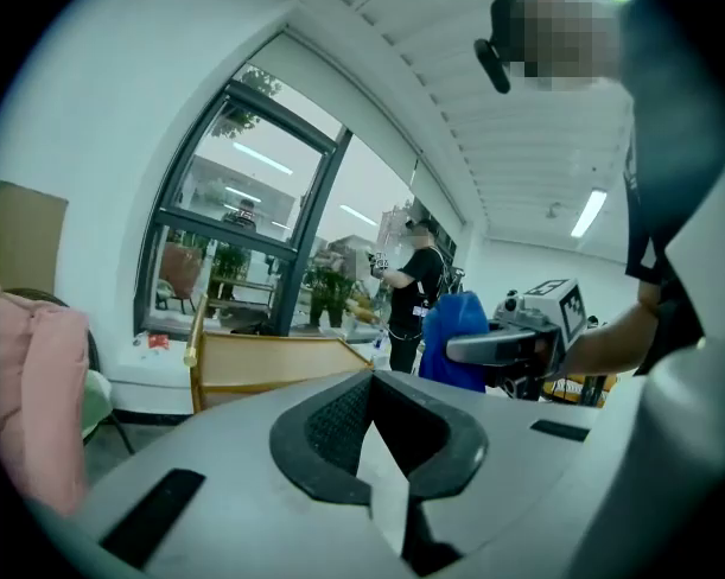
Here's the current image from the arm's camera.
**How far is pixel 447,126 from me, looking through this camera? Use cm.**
About 142.6 centimeters.

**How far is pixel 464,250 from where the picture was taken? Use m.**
2.841 meters.

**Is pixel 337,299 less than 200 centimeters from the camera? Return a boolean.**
True

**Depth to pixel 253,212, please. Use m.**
It's roughly 0.949 meters from the lens.

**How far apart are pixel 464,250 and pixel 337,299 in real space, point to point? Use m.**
About 2.474 meters.

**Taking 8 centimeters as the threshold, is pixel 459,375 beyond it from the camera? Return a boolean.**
True

